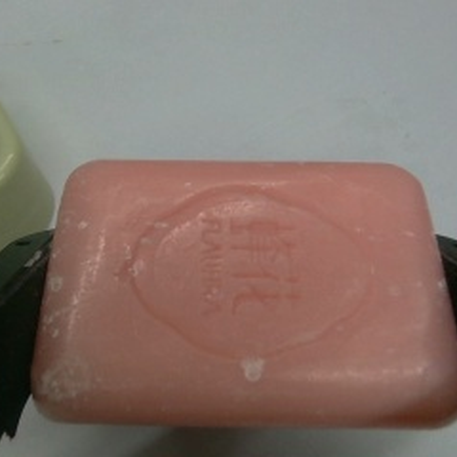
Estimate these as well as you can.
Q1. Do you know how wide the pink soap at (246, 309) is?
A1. approx. 43 millimetres

